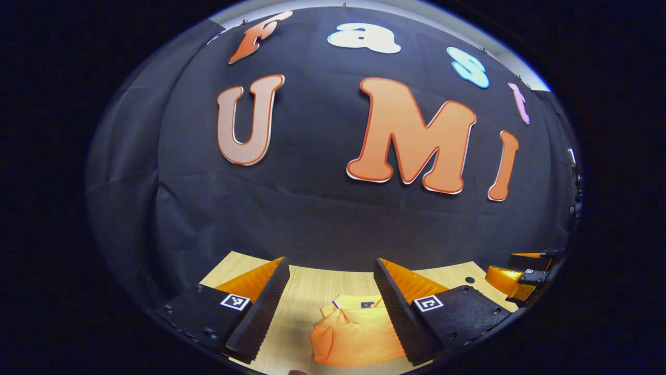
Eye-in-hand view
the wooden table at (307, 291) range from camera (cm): 41.9
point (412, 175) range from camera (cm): 40.8
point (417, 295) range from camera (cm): 7.5
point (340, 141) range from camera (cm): 39.1
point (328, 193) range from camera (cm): 43.9
